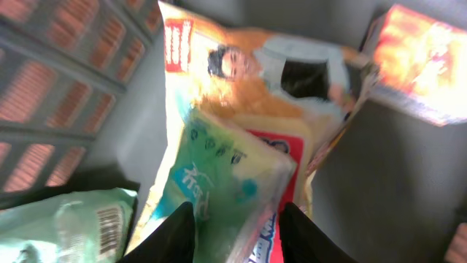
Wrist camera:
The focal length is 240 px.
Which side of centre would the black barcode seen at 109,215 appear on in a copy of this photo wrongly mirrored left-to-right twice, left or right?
left
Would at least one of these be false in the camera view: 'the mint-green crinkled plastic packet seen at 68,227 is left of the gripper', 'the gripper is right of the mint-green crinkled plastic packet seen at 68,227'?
no
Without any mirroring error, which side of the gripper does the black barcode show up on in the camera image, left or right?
left
